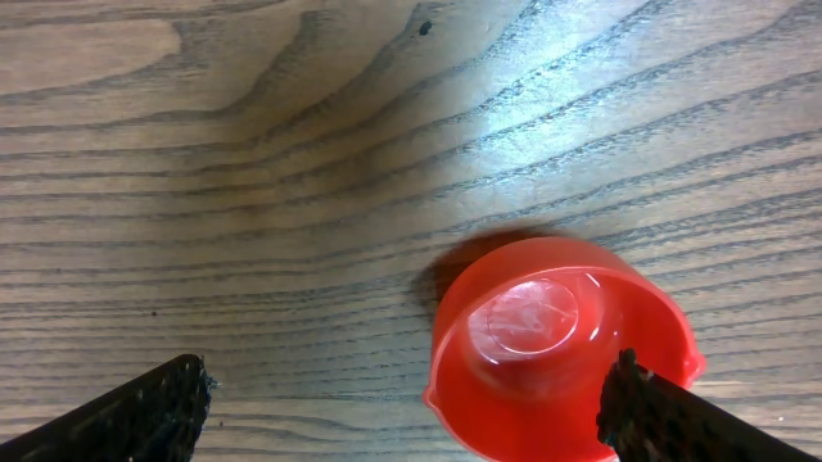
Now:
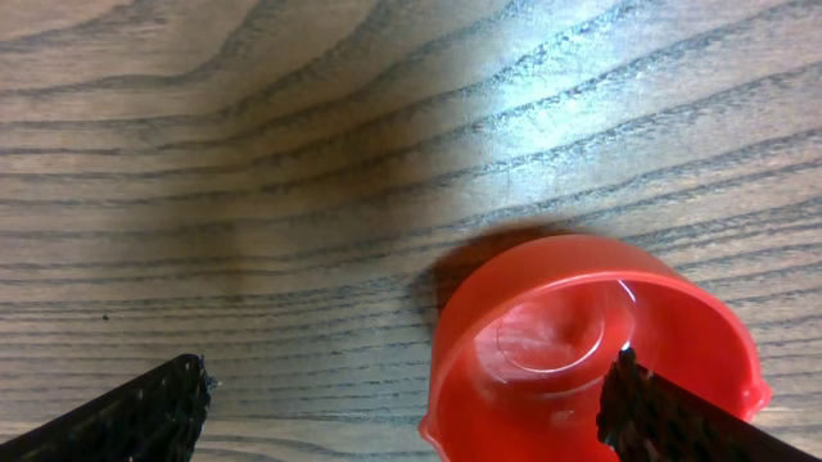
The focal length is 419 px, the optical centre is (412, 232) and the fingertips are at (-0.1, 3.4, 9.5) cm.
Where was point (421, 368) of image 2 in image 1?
[424, 352]
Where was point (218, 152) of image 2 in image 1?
[250, 172]
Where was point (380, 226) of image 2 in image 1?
[387, 231]
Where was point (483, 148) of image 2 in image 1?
[472, 165]
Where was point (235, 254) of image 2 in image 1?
[265, 258]
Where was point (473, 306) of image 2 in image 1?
[464, 296]
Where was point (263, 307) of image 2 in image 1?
[289, 302]
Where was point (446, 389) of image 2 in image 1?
[443, 364]
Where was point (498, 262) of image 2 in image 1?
[487, 260]
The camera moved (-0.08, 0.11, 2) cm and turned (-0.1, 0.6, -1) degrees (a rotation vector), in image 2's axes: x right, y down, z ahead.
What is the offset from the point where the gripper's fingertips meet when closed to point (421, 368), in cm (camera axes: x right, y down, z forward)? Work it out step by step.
Same point in image 1: (424, 352)
Lens distortion: small
Corrected for the turn = (424, 352) rotated by (0.1, -0.6, 1) degrees = (418, 351)
Shift in y = 351 - 368 = -17 px
Pixels from centre = 351 - 232 = 119 px
Depth = (focal length * move down - pixels from centre * move ahead) / shift = (419 * 0.11 - 119 * 2) / (-17) = (46.09 - 238) / (-17) = -191.91 / (-17) = 11.3 cm
Right of the camera = (x - centre x) * depth / focal length = (421 - 412) * 11.3 / 419 = 0.2 cm
Down from the camera = (y - centre y) * depth / focal length = (368 - 232) * 11.3 / 419 = 3.7 cm
Offset = (right, down, depth) - fingertips = (0.2, 3.7, 11.3) - (-0.1, 3.4, 9.5) = (0.3, 0.3, 1.8) cm
Between the fingers? maybe
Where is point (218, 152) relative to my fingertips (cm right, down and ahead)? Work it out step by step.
Same point in image 1: (250, 172)
Lens distortion: small
Corrected for the turn = (250, 172) rotated by (0.1, -0.6, 1) degrees = (246, 168)
Shift in x = 246 - 218 = 28 px
Pixels from centre = 246 - 412 = -166 px
Depth = (focal length * move right - pixels from centre * move ahead) / shift = (419 * (-0.08) - (-166) * 2) / 28 = (-33.52 - (-332)) / 28 = 298.48 / 28 = 10.7 cm
Right of the camera = (x - centre x) * depth / focal length = (218 - 412) * 10.7 / 419 = -5.0 cm
Down from the camera = (y - centre y) * depth / focal length = (152 - 232) * 10.7 / 419 = -2.0 cm
Offset = (right, down, depth) - fingertips = (-5.0, -2.0, 10.7) - (-0.1, 3.4, 9.5) = (-4.9, -5.4, 1.2) cm
Between the fingers? no
